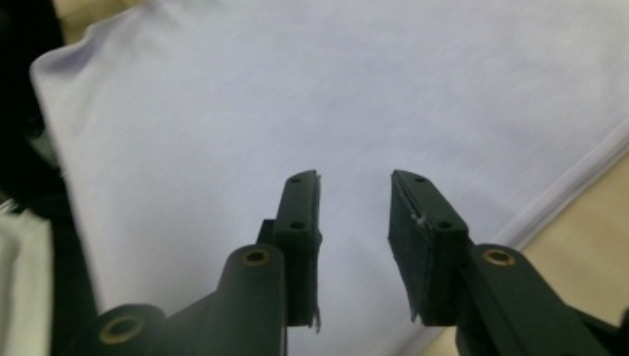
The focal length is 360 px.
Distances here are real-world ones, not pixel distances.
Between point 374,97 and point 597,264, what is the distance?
0.487ft

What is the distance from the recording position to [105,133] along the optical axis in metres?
0.290

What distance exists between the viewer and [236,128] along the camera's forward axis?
25.3 centimetres

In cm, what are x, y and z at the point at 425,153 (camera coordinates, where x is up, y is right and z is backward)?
(1.4, 6.3, -20.1)

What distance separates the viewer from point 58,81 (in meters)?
0.339

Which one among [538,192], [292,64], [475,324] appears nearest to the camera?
[475,324]

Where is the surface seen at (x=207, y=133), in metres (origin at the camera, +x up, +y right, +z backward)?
(0.032, -0.077, -0.259)

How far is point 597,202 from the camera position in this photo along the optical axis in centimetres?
16.0

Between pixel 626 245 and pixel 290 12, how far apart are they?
11.14 inches

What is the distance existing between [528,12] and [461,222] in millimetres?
228

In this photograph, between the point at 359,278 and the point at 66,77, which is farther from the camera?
the point at 66,77

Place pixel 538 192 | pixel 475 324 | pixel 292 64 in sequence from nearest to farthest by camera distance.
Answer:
pixel 475 324, pixel 538 192, pixel 292 64

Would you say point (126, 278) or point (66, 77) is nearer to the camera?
point (126, 278)

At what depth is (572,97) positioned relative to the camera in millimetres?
191

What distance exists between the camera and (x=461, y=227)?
74 millimetres

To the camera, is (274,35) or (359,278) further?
(274,35)

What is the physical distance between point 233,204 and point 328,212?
62mm

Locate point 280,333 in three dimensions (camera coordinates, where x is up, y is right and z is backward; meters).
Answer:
(-0.023, -0.005, -0.053)

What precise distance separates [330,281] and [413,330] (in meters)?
0.045

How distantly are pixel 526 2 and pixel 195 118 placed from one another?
24.9 centimetres

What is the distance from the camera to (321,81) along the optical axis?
25.5 cm

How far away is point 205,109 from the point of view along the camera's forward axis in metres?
0.273

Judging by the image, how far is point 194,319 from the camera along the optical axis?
6.3 cm
